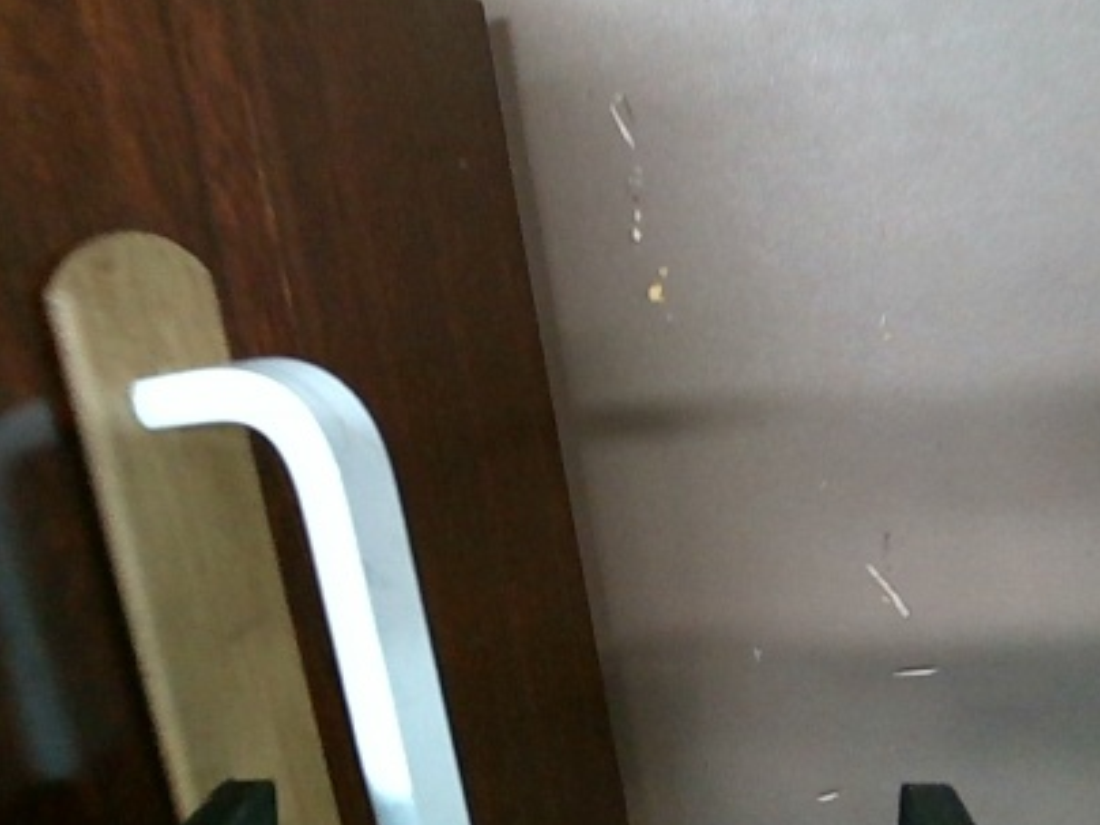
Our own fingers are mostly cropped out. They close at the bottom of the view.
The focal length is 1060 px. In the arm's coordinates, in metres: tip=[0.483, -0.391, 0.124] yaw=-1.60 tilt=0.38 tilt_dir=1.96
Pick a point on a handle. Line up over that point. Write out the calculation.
Handle: pixel (366, 616)
Going straight down, the gripper lands at: (788, 525)
Error right in the picture ≈ -0.022 m
Error up in the picture ≈ 0.038 m (measured parallel to the ground, though from here the point appears below the landing spot)
Picture right, in the arm's axes = (cos(yaw), sin(yaw)) = (cos(-1.60), sin(-1.60)) = (-0.029, -1.000)
Picture up, in the arm's axes = (-sin(yaw), cos(yaw)) = (1.000, -0.029)
Move = error right × picture right + error up × picture up = -0.022 × (-0.029, -1.000) + 0.038 × (1.000, -0.029) = (0.039, 0.021) m
Target = tip + move = (0.483, -0.391) + (0.039, 0.021) = (0.522, -0.370) m
Distance to move = √(0.039² + 0.021²) = 0.044 m
Lined up to begin with (within 0.02 m)? 0.044 ≥ 0.02, so no
